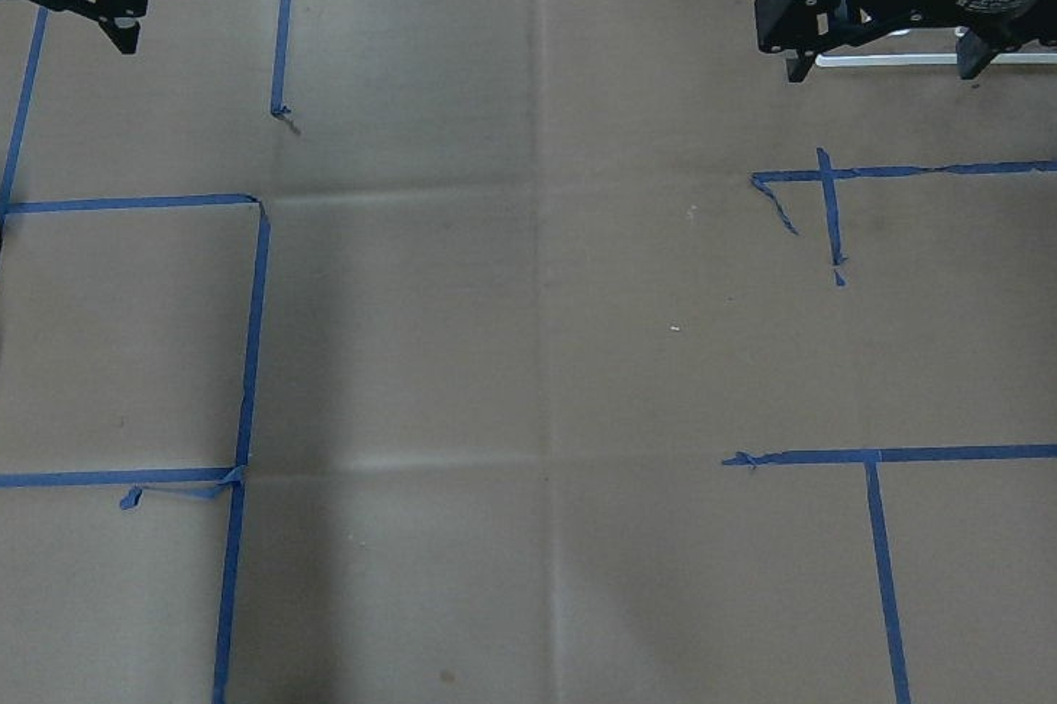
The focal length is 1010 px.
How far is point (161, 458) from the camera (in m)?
0.803
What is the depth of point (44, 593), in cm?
76.8
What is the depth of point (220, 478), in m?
0.797
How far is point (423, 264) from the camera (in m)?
0.860
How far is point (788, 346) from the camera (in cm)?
81.3
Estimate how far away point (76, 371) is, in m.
0.837
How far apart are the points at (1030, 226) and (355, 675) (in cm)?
64.2
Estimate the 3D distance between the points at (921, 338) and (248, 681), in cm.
57.7
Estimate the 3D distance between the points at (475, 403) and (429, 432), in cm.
4.3
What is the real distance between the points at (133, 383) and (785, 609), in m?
0.540
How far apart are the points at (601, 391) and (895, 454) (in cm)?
22.9
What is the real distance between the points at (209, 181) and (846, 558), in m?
0.611
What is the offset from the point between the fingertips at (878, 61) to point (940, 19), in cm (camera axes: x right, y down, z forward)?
-1.7, -0.1, -12.2
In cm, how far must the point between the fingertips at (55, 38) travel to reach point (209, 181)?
31.2
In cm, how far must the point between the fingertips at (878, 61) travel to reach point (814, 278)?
32.3
